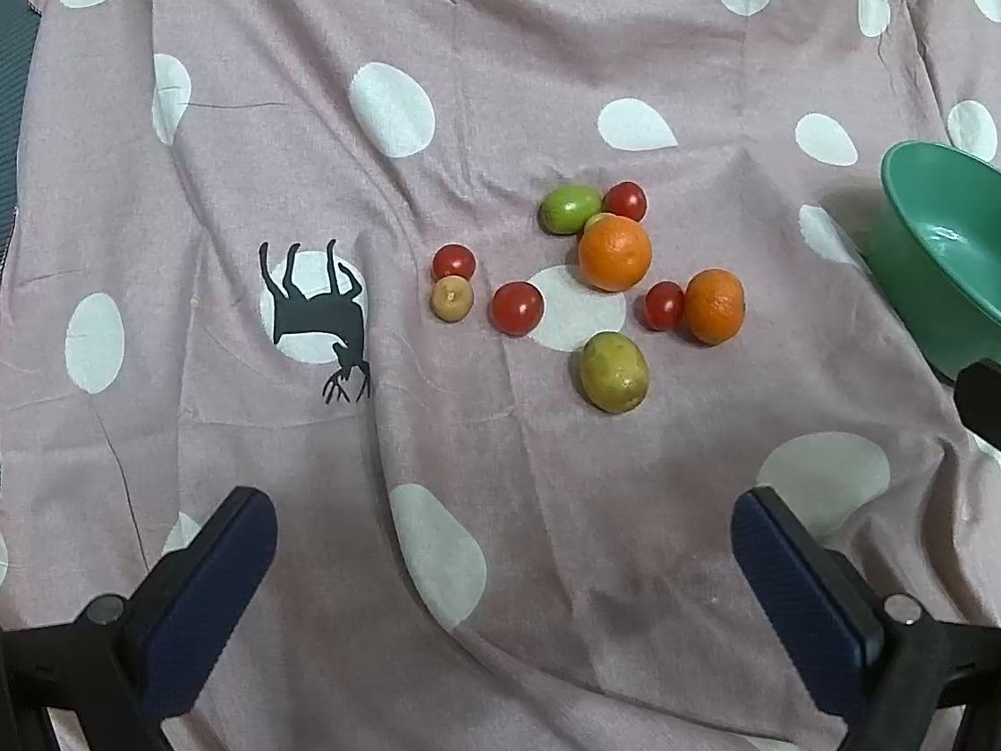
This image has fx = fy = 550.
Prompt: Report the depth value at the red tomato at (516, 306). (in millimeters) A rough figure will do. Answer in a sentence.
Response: The z-distance from the camera to the red tomato at (516, 306) is 310 millimetres.

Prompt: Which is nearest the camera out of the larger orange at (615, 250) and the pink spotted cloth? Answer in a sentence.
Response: Looking at the larger orange at (615, 250) and the pink spotted cloth, what sits nearer the lens is the pink spotted cloth.

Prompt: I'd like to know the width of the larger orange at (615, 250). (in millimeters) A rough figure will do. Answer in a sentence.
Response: The larger orange at (615, 250) measures 44 millimetres across.

